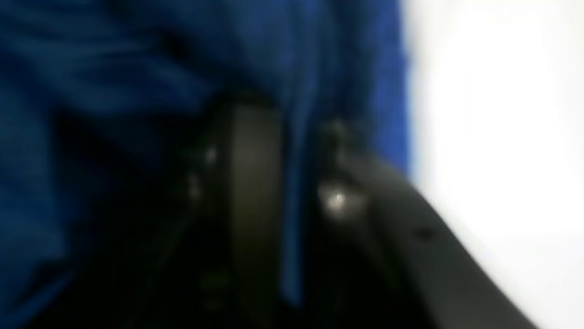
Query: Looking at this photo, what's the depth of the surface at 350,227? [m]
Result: approx. 0.086 metres
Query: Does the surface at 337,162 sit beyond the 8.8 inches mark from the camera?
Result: no
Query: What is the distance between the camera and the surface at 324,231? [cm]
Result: approx. 8.9 centimetres
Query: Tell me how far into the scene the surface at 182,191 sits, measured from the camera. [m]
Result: approx. 0.091 metres
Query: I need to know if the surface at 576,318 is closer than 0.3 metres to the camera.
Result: yes
